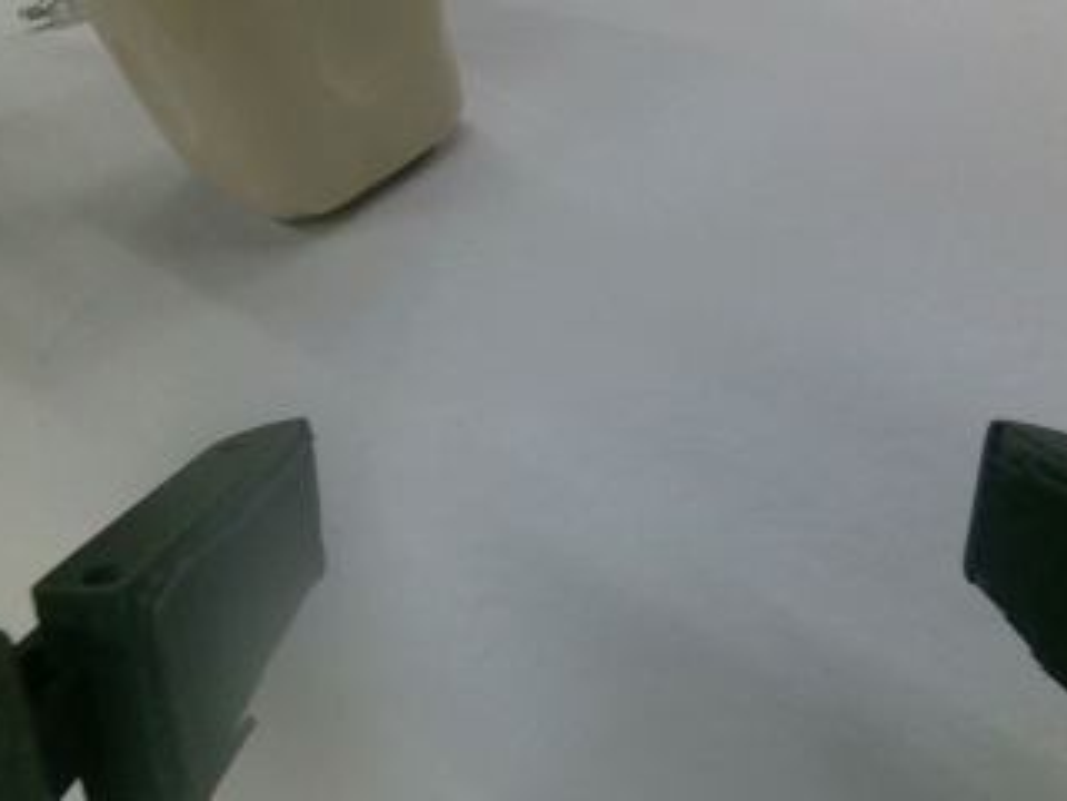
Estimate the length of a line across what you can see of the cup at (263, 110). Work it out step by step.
True size ≈ 9.2 cm
Opposite edges: (145, 110), (461, 110)
Size in the image = 461 - 145 = 316 px
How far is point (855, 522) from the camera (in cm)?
14.1
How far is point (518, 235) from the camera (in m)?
0.208
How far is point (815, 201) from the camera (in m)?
0.202
